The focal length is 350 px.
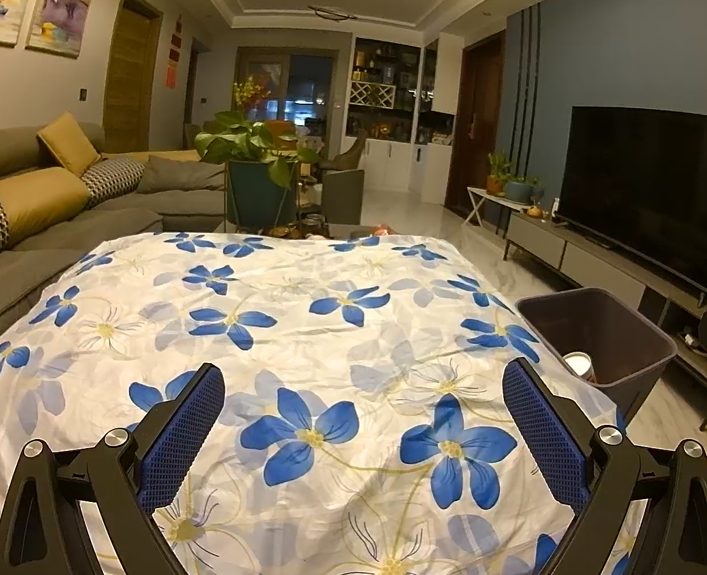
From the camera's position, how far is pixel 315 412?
25.7 cm

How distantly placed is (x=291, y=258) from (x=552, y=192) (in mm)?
2516

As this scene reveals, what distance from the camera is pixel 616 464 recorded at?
0.05 metres

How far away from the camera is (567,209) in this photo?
1.97 metres

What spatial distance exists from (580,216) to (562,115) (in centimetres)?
89.6

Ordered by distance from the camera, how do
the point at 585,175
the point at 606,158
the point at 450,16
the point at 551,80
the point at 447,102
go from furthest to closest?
the point at 447,102 → the point at 450,16 → the point at 551,80 → the point at 585,175 → the point at 606,158

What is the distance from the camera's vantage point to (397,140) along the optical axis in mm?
4690

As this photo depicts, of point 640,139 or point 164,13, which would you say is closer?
point 640,139

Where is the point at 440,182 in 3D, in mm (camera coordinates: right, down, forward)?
(1156, -1405, 4374)

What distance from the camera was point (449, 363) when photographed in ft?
1.00

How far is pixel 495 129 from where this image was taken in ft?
10.36

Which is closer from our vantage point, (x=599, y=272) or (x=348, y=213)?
(x=599, y=272)

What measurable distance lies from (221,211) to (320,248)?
1178 millimetres

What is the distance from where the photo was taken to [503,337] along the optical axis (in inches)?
13.34

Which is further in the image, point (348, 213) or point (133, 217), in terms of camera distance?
point (348, 213)

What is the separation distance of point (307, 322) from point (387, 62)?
5.05 m

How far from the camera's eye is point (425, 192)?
14.639 ft

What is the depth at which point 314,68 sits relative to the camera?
4227 mm

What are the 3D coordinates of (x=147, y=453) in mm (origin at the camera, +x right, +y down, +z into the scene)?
(-49, 40, 65)

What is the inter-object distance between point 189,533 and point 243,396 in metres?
0.12

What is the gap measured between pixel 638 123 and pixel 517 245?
48.50 inches

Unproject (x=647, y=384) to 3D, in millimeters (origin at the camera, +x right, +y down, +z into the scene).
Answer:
(420, 146, 347)

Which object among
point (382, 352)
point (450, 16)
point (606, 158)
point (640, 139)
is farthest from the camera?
point (450, 16)
